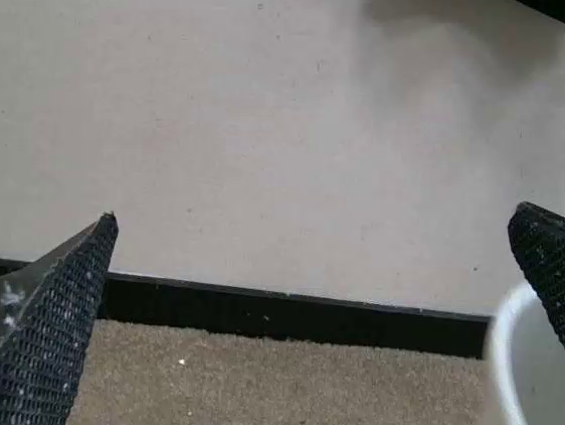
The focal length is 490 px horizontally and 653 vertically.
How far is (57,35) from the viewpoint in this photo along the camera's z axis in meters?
0.507

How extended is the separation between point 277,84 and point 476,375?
44.2cm

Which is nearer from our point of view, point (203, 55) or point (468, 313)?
point (203, 55)

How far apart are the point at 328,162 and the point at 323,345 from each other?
0.688 ft

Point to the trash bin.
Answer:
(516,420)

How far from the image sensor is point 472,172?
64.9 centimetres

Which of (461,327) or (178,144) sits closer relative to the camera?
(178,144)

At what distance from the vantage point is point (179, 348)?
639 millimetres

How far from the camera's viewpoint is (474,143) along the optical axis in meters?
0.632

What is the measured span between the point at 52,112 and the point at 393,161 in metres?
0.408

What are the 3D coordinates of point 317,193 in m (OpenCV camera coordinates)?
(0.045, -0.018, 0.625)

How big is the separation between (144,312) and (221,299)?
102mm

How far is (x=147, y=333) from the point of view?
25.29 inches

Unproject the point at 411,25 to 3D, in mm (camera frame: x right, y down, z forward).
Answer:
(150, -162, 562)

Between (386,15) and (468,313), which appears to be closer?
(386,15)

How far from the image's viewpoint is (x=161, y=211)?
60.2 centimetres

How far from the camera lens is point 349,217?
64.6 cm

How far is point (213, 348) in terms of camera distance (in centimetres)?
65.2
